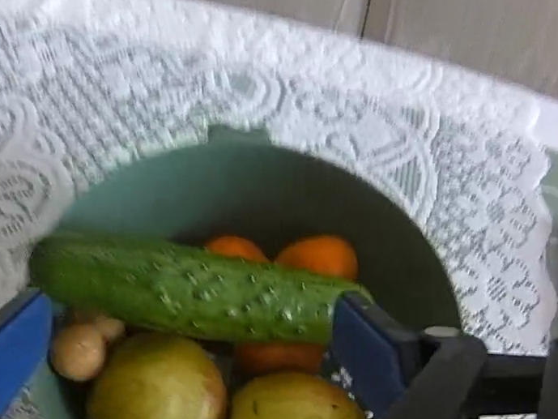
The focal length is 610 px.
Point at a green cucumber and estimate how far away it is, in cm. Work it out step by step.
Location: (159, 284)
Edges: (187, 335), (203, 249)
Apparent span = sqrt((203 - 187)**2 + (335 - 249)**2) = 87 px
Actual span ~ 3.8 cm
Distance = focal length * actual span / apparent span = 610 * 3.8 / 87 = 26.6 cm
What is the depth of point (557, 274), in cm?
35.9
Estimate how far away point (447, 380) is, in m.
0.076
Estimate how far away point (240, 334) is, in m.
0.256
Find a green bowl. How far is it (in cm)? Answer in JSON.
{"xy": [257, 190], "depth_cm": 32.3}
